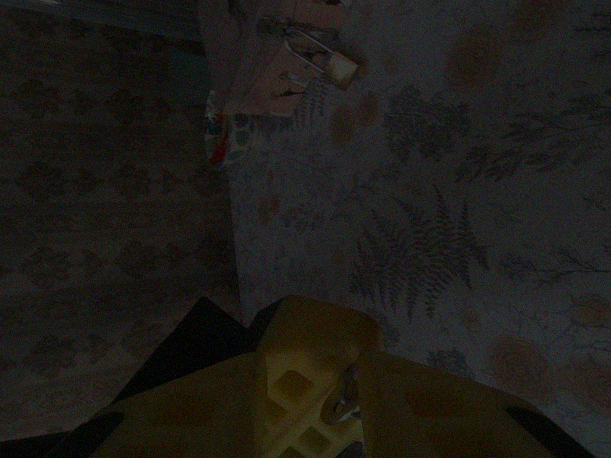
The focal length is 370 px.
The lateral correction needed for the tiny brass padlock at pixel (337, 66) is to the right.
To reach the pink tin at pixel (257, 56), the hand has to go left.
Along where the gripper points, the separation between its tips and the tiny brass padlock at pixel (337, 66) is 290 millimetres.
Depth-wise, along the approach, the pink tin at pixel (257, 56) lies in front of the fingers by 321 millimetres.
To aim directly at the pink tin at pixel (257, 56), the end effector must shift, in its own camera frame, up.
